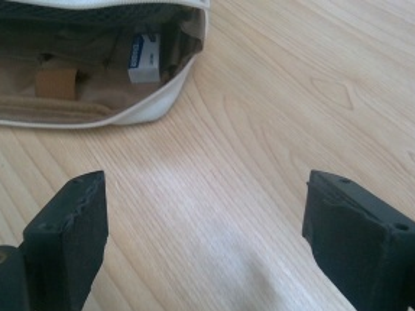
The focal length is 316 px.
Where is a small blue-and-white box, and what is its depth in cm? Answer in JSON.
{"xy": [145, 56], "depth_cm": 18.6}
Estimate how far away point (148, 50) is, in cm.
18.9
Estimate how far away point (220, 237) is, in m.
0.15
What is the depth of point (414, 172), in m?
0.16
